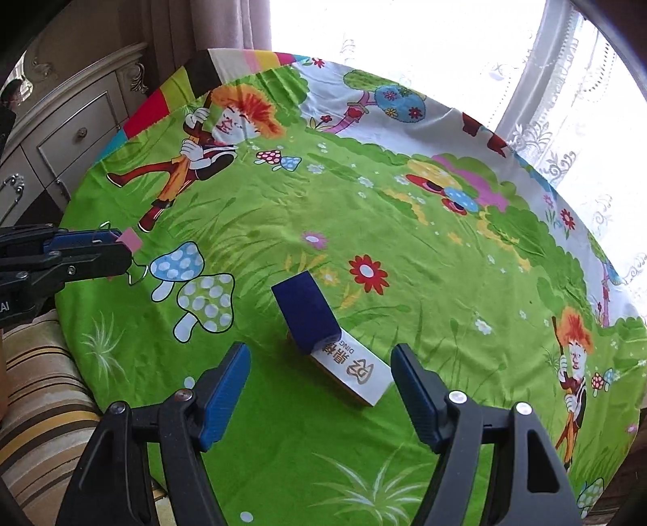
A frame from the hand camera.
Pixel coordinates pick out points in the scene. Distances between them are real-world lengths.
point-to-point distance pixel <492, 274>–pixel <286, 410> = 25.5 cm.
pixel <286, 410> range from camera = 15.8 cm.
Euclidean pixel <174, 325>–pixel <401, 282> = 19.9 cm.
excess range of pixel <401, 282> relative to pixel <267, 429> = 6.8 cm.
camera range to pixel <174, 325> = 17.5 cm.
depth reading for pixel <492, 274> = 23.6 cm.
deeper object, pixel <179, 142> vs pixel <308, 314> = Pixel <179, 142>.
